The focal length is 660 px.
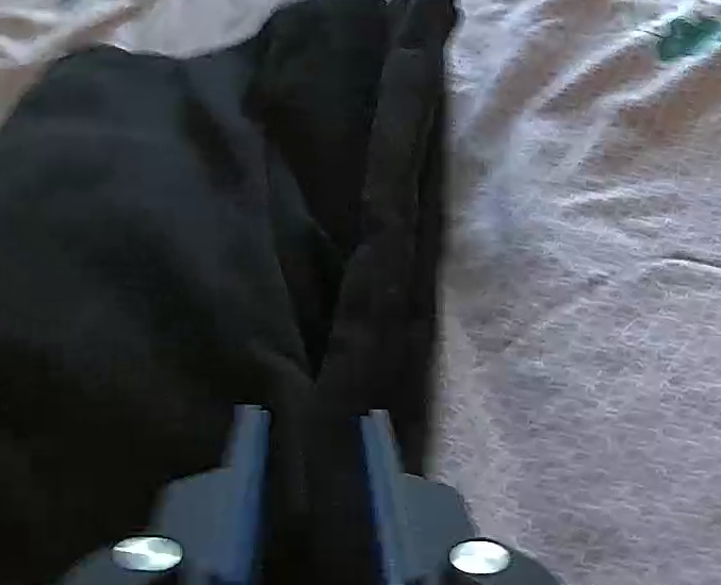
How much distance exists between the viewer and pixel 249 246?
0.150 meters

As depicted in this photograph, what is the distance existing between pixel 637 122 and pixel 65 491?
0.194 metres

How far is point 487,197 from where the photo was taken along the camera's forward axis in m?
0.198

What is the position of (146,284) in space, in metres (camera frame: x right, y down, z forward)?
(-0.051, -0.002, 0.150)

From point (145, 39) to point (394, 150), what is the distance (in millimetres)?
286

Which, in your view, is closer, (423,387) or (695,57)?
(423,387)

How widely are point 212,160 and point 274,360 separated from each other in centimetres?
7.4

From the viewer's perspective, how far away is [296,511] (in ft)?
0.368

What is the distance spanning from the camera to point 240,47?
0.222m

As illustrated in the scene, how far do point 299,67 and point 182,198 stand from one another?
0.053 meters

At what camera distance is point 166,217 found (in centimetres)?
16.1

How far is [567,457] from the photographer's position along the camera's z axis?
14.0cm

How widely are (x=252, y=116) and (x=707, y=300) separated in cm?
13.6

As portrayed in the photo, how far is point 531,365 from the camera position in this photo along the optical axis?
0.158m

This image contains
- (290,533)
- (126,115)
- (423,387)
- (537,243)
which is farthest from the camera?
(126,115)

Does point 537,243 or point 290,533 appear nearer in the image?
point 290,533

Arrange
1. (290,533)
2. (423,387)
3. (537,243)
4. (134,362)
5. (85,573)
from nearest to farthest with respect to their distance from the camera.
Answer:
(85,573)
(290,533)
(134,362)
(423,387)
(537,243)

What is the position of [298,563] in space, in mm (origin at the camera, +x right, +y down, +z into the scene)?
(-10, 48, 108)

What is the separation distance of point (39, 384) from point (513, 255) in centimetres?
12.9

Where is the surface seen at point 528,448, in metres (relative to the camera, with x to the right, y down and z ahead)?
(0.039, 0.036, 0.145)

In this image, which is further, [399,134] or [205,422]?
[399,134]

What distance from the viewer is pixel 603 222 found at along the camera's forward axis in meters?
0.176

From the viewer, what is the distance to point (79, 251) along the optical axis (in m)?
0.163
